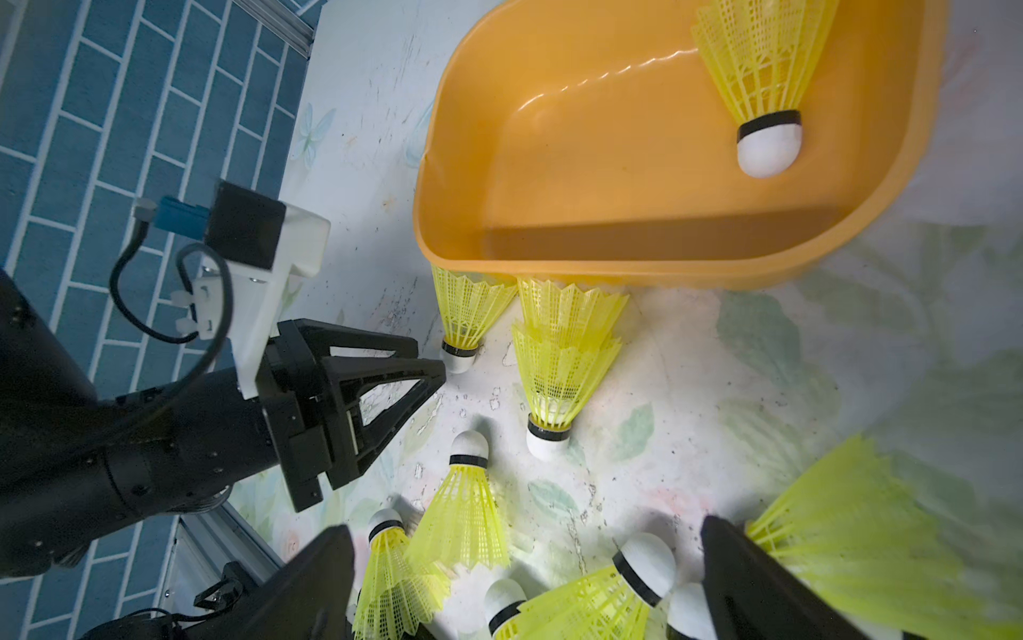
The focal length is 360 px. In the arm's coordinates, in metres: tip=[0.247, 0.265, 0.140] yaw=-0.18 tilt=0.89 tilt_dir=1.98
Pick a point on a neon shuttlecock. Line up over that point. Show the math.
Neon shuttlecock: at (762, 41)
Spot straight below the gripper: (649, 478)
Error right in the image ≈ 0.075 m
Error up in the image ≈ 0.183 m
Image right, in the arm's axes = (cos(yaw), sin(yaw)) = (cos(-0.18), sin(-0.18)) = (0.984, -0.179)
Image up, in the arm's axes = (-sin(yaw), cos(yaw)) = (0.179, 0.984)
Move = error right × image right + error up × image up = 0.075 × (0.984, -0.179) + 0.183 × (0.179, 0.984) = (0.107, 0.167) m
Target = tip + move = (0.247, 0.265) + (0.107, 0.167) = (0.354, 0.432) m
Length of the move = √(0.107² + 0.167²) = 0.198 m
Lined up to begin with (within 0.02 m)? 0.198 ≥ 0.02, so no
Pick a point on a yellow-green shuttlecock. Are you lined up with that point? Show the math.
Yellow-green shuttlecock: at (562, 372)
Spot straight below the gripper: (649, 478)
Error right in the image ≈ -0.029 m
Error up in the image ≈ 0.052 m
Image right, in the arm's axes = (cos(yaw), sin(yaw)) = (cos(-0.18), sin(-0.18)) = (0.984, -0.179)
Image up, in the arm's axes = (-sin(yaw), cos(yaw)) = (0.179, 0.984)
Move = error right × image right + error up × image up = -0.029 × (0.984, -0.179) + 0.052 × (0.179, 0.984) = (-0.019, 0.056) m
Target = tip + move = (0.247, 0.265) + (-0.019, 0.056) = (0.228, 0.321) m
Length of the move = √((-0.019)² + 0.056²) = 0.059 m
Lined up (within 0.02 m)? 0.059 ≥ 0.02, so no
